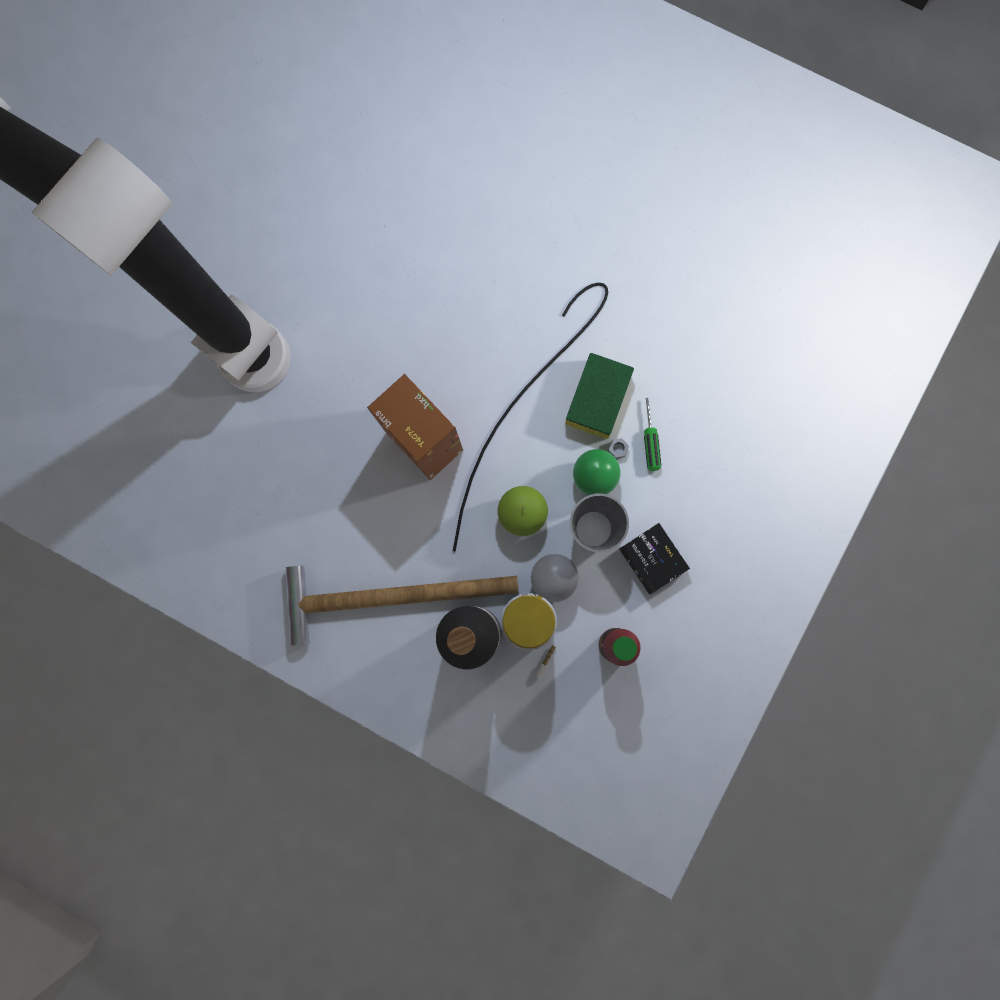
nearest pick (the spot at pixel (958, 976), the hammer at (379, 597)): the hammer at (379, 597)
measured depth of the screwdriver at (651, 444): 1.3 m
depth to the spot at pixel (66, 251): 1.3 m
nearer of the spot at pixel (647, 542) and the spot at pixel (972, 586): the spot at pixel (647, 542)
nearer item, the spot at pixel (174, 918) vs the sponge at (599, 395): the sponge at (599, 395)
sensor-to-spot at pixel (548, 514) distance: 1.3 m
